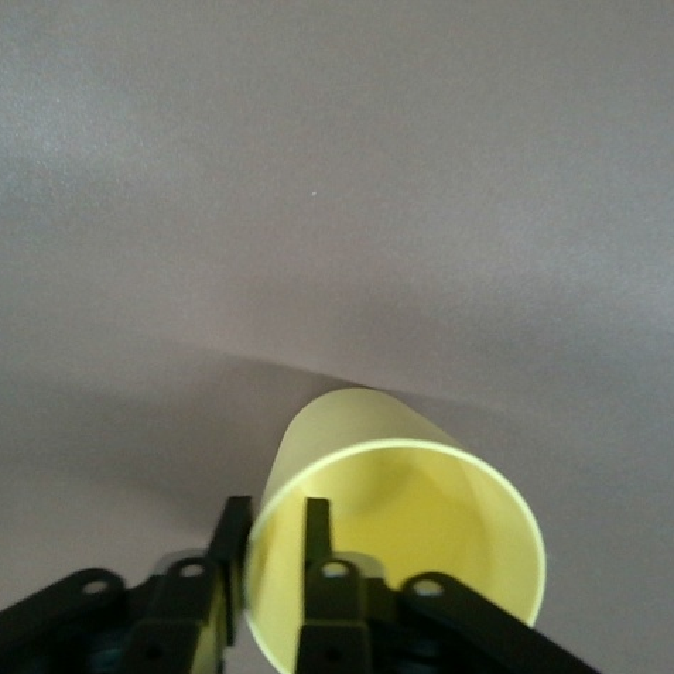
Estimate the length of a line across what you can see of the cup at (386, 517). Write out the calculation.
Real size ~ 6.7 cm
Edges: (249, 548), (514, 490)
Size in pixels = sqrt((514 - 249)**2 + (548 - 490)**2) = 271 px
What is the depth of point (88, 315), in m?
0.199
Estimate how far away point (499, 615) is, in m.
0.103
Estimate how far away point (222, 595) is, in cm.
11.9
